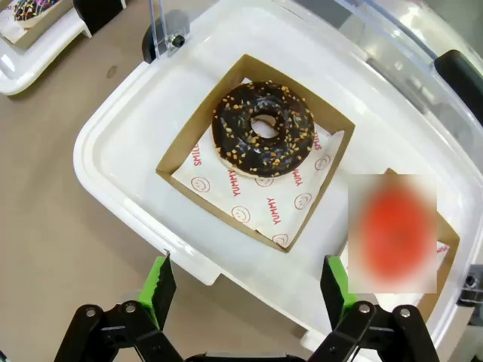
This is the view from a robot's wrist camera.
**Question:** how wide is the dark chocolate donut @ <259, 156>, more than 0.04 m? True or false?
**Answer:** true

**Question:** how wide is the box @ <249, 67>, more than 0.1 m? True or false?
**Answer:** true

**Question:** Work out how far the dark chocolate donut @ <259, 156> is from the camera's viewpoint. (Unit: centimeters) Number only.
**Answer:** 22.1

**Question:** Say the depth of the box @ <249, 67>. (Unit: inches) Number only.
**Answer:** 9.8

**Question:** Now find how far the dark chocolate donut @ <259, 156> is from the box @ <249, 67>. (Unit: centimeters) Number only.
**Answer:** 9.5

